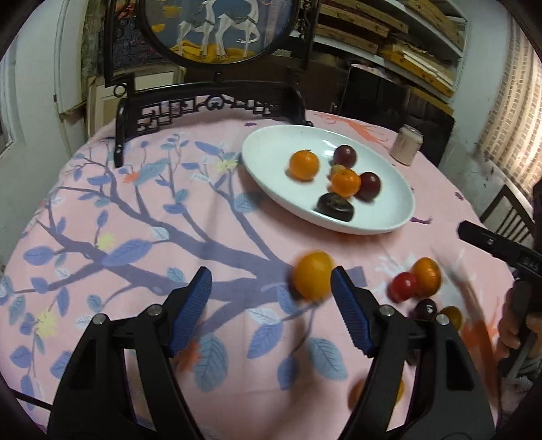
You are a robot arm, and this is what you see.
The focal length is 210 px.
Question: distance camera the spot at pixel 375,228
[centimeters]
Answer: 18.6 centimetres

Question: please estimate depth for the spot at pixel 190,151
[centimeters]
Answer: 28.7 centimetres

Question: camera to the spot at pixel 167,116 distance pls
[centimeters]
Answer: 32.0 centimetres

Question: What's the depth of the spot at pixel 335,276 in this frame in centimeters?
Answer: 10.7 centimetres

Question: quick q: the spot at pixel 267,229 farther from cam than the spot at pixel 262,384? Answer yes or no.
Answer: yes

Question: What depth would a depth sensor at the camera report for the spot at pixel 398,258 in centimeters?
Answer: 21.2 centimetres

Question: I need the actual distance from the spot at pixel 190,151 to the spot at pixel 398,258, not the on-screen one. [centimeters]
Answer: 31.8 centimetres

